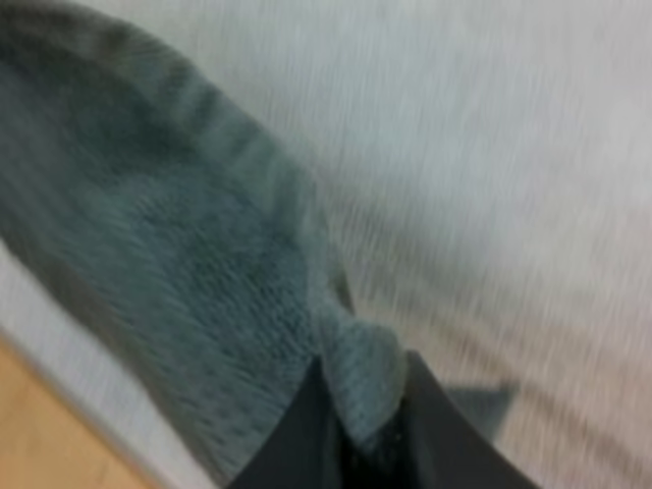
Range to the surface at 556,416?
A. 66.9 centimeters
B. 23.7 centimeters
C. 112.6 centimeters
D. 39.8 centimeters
D
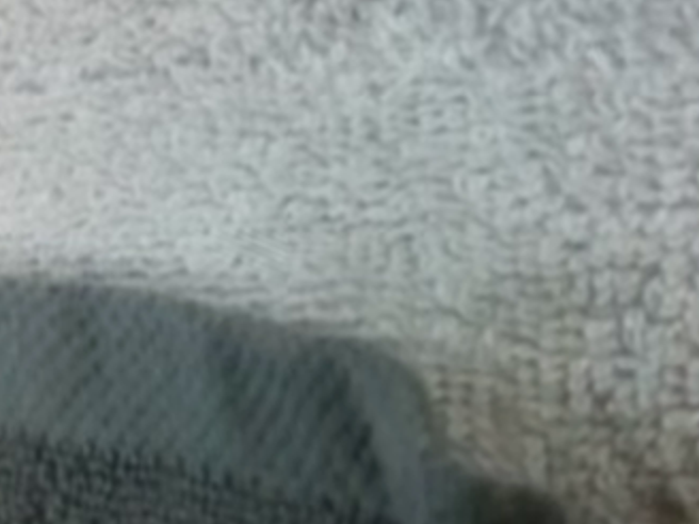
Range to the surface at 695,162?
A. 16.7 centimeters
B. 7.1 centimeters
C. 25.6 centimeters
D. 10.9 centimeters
D
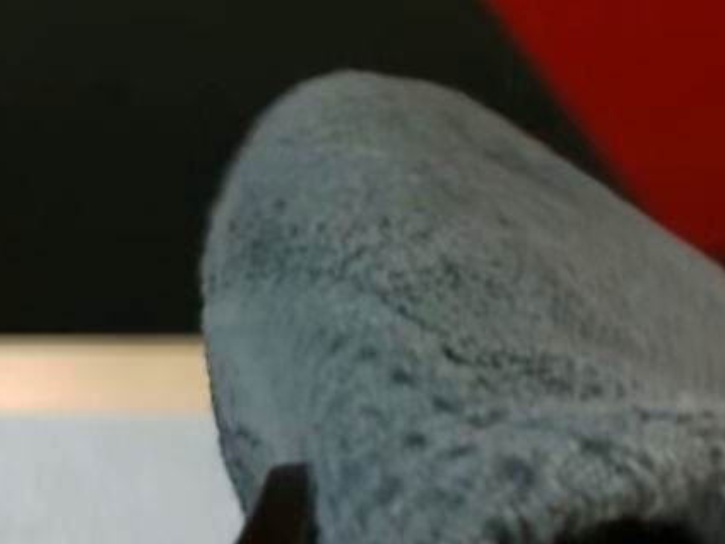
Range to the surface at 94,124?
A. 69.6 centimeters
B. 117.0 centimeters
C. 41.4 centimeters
A
